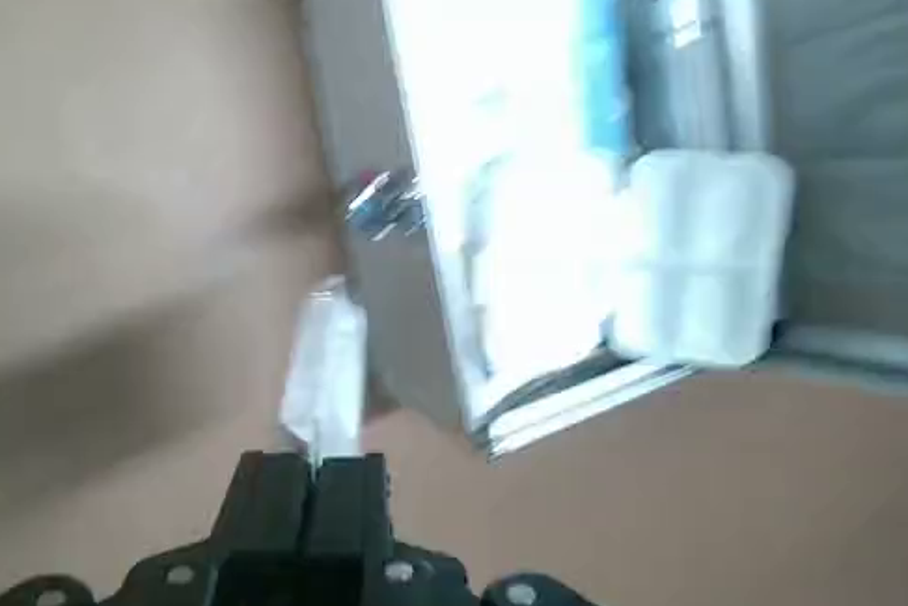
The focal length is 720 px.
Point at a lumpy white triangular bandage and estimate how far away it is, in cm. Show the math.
Location: (698, 280)
Edge pixels: (691, 363), (712, 152)
Apparent size = sqrt((712 - 691)^2 + (363 - 152)^2) = 212 px
Physical size: about 11.1 cm
Distance from the camera = focal length * physical size / apparent size = 720 * 11.1 / 212 = 37.7 cm
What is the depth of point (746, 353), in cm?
36.7
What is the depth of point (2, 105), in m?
0.35
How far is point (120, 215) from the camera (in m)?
0.38
